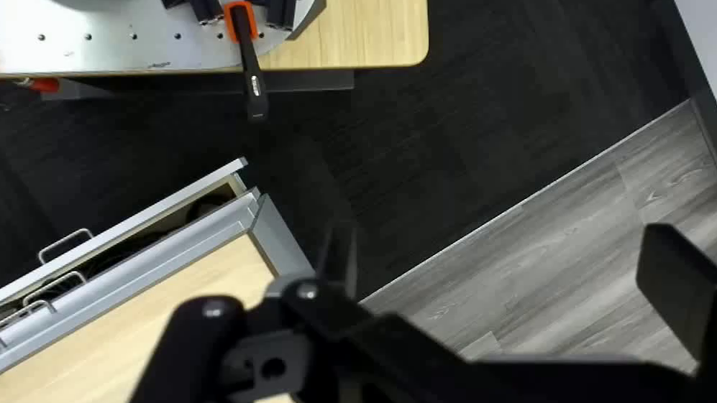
**Question:** Is pixel (467, 174) more remote from the camera than pixel (61, 394)?
a. No
b. Yes
**Answer:** b

**Question:** Pixel (595, 311) is how far from the camera?
a. 3 ft
b. 5 ft
c. 1 ft
**Answer:** b

**Question:** What is the Euclidean distance between pixel (467, 174) and pixel (61, 394)?
a. 5 ft
b. 4 ft
**Answer:** b

**Question:** Depth reading at pixel (674, 128)?
a. 2 ft
b. 5 ft
c. 21 ft
d. 10 ft
**Answer:** b

**Question:** distance camera pixel (83, 88)
a. 7 ft
b. 4 ft
**Answer:** b

**Question:** Of the two, pixel (112, 10) and pixel (405, 306), which one is farther back?
a. pixel (112, 10)
b. pixel (405, 306)
**Answer:** b

